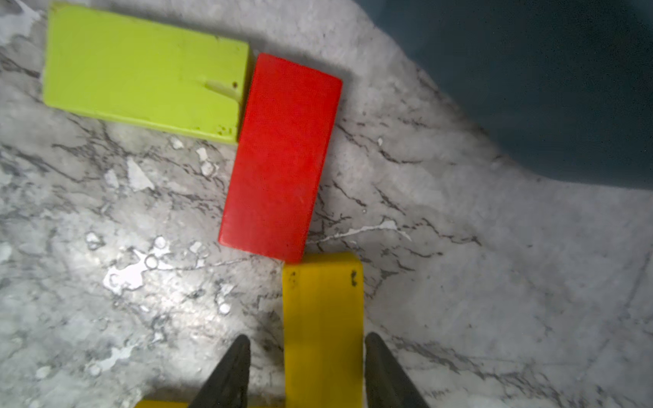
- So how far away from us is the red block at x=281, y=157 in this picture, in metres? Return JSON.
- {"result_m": 0.087}
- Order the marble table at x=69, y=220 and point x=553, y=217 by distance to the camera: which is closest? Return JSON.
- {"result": "marble table at x=69, y=220"}
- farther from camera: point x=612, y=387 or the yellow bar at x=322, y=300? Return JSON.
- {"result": "point x=612, y=387"}
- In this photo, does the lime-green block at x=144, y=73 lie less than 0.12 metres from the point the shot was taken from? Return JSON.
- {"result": true}
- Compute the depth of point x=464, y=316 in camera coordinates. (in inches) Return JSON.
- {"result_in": 4.6}
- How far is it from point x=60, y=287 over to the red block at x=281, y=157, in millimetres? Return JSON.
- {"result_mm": 100}
